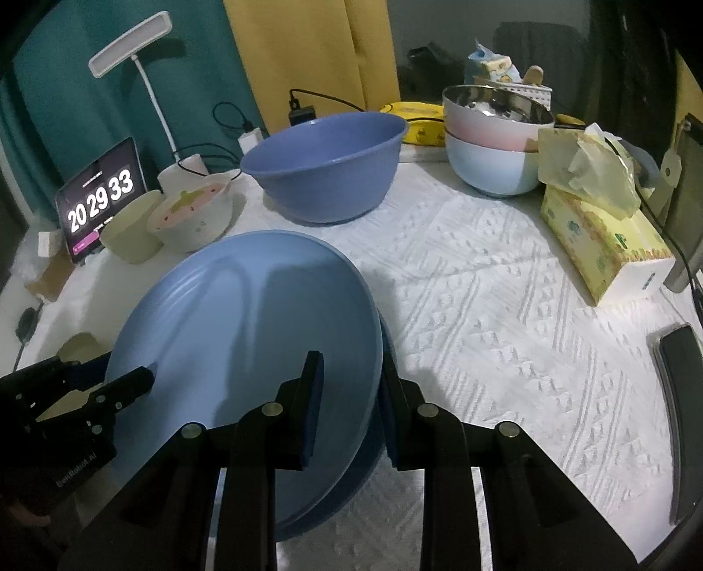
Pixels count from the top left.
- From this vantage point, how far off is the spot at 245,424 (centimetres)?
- Roughly 6.8 cm.
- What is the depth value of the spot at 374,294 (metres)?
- Roughly 0.198 m.
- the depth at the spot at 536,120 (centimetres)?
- Roughly 18.3 cm.
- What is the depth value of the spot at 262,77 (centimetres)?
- Roughly 30.3 cm.
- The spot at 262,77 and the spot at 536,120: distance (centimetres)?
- Roughly 37.1 cm.
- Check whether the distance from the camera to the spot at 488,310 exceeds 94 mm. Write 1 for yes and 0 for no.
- 1
